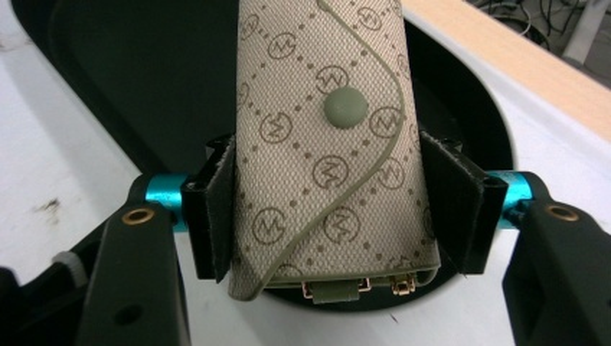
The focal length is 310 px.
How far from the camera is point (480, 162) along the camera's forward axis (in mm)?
159

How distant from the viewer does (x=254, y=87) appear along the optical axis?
91 mm

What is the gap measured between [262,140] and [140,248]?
0.041 meters

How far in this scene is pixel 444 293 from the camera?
13.7 cm

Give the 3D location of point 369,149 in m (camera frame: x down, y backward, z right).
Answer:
(-0.006, -0.084, 0.017)

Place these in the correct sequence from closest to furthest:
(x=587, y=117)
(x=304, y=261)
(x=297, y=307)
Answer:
(x=304, y=261) → (x=297, y=307) → (x=587, y=117)

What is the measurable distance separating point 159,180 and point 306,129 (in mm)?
41

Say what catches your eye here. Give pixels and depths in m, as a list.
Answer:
- beige patterned pouch (332,144): 0.085 m

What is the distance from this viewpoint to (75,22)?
19.5 cm

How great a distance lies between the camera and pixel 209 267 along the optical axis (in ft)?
0.257

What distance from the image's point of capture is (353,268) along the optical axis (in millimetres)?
79

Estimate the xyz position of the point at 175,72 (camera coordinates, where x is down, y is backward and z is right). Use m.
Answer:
(-0.059, -0.183, -0.076)

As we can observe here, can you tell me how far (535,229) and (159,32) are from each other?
217 millimetres

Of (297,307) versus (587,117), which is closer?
(297,307)

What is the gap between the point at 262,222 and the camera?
0.082 metres

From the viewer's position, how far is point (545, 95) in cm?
20.7

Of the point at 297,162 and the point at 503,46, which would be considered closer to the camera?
the point at 297,162
